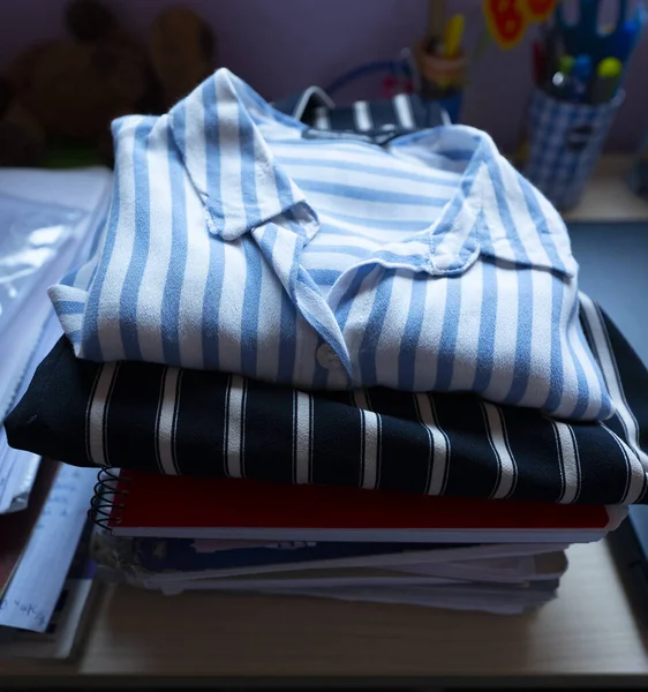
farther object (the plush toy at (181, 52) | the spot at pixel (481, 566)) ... The plush toy at (181, 52).
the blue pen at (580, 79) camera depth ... 87.3 cm.
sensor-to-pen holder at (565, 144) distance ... 91.0 cm.
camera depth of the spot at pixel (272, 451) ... 64.7 cm.
